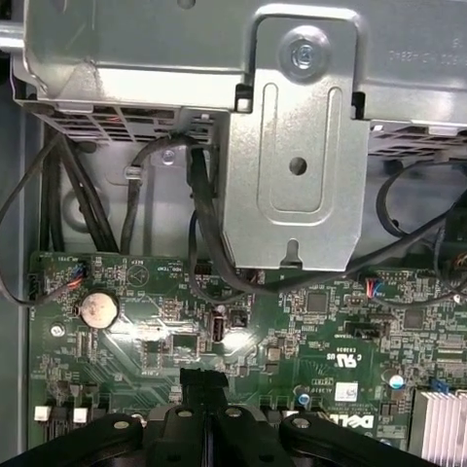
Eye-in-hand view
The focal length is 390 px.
- Is the breadth of the round coin battery smaller than 4 cm?
1. No 2. Yes
- 2. Yes
- Q: distance between the round coin battery at pixel (x=99, y=308) and the metal drive bracket at pixel (x=297, y=145)?
1. 6 cm 2. 30 cm 3. 14 cm
- 3. 14 cm
- Please report the distance between the lens and the metal drive bracket.
1. 8 cm 2. 13 cm
- 2. 13 cm
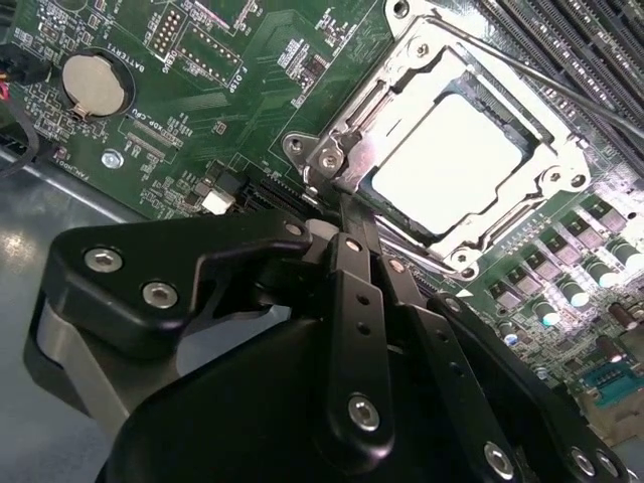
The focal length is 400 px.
- Is the breadth of the small flat square metal cpu smaller than 3 cm?
1. No 2. Yes
- 1. No
- Q: distance between the small flat square metal cpu at pixel (x=452, y=162) and the flat motherboard at pixel (x=230, y=101)?
1. 5 cm 2. 14 cm 3. 8 cm
- 3. 8 cm
- Please report the distance between the lens and the small flat square metal cpu.
1. 14 cm 2. 10 cm
- 1. 14 cm
